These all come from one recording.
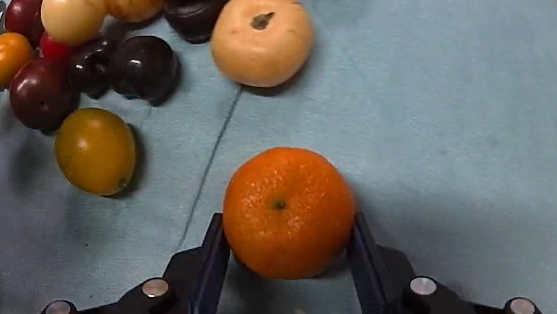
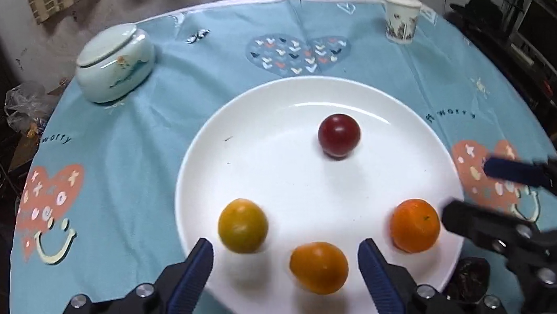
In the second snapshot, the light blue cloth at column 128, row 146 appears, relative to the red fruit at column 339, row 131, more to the left.
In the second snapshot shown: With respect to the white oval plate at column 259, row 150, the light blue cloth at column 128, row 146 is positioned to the left in the frame.
